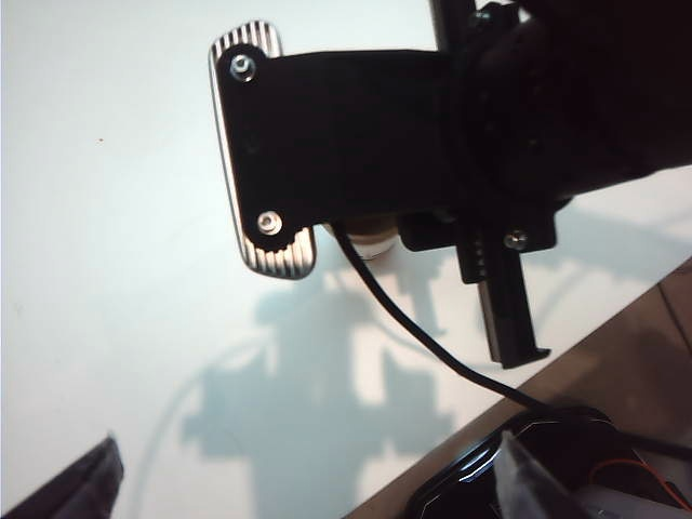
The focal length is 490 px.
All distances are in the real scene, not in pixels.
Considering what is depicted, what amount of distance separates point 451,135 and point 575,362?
3.540 ft

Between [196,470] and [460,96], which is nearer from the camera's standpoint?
[460,96]

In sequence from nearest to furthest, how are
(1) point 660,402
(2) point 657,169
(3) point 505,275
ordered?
(2) point 657,169 → (3) point 505,275 → (1) point 660,402

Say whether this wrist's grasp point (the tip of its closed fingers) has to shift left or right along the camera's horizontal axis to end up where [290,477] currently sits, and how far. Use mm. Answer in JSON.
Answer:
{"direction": "left", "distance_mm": 41}

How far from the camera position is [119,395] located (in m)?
0.394

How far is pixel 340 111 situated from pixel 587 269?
0.329m

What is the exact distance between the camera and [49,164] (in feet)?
1.432

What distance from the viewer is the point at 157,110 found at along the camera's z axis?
0.445m

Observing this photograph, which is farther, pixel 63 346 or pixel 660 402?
pixel 660 402

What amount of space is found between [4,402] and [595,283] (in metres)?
0.487

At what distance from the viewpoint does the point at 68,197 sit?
430mm

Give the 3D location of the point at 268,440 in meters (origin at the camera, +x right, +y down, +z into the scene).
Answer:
(-0.067, 0.140, 0.384)

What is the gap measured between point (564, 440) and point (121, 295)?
2.833 feet

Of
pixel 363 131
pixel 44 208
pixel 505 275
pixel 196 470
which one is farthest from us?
pixel 44 208

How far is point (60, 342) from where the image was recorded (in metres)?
0.404

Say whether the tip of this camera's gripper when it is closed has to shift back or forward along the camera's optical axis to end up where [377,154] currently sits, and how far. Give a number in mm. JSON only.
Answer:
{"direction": "forward", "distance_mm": 56}

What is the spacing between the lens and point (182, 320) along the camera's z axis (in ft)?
1.329

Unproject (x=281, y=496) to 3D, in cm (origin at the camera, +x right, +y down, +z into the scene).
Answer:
(-5.6, 18.0, 37.5)

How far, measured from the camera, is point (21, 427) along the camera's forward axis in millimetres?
390

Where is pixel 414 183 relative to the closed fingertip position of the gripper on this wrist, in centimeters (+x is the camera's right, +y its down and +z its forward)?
(2.8, -6.2, 6.0)

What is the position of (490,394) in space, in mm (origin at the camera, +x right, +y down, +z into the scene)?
(106, 105, 387)

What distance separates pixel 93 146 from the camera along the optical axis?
1.440 ft

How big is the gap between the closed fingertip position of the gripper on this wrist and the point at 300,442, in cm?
30.8

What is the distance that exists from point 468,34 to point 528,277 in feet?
0.873

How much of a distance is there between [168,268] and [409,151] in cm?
31.6

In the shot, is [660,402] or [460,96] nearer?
[460,96]

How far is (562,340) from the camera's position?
15.51 inches
